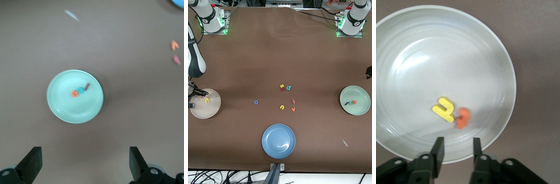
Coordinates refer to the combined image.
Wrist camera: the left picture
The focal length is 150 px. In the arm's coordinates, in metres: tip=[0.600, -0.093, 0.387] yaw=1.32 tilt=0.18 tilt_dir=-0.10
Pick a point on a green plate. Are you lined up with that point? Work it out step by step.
Green plate: at (61, 109)
Spot straight below the gripper: (89, 83)
Error right in the image ≈ -0.105 m
Error up in the image ≈ -0.094 m
Image right, in the arm's axes = (cos(yaw), sin(yaw)) = (cos(1.32), sin(1.32)) = (0.248, 0.969)
Image up, in the arm's axes = (-sin(yaw), cos(yaw)) = (-0.969, 0.248)
Move = error right × image right + error up × image up = -0.105 × (0.248, 0.969) + (-0.094) × (-0.969, 0.248) = (0.065, -0.125) m
Target = tip + move = (0.600, -0.093) + (0.065, -0.125) = (0.665, -0.218) m
Distance to move = √(0.065² + (-0.125)²) = 0.141 m
Lined up (within 0.02 m)? 0.141 ≥ 0.02, so no
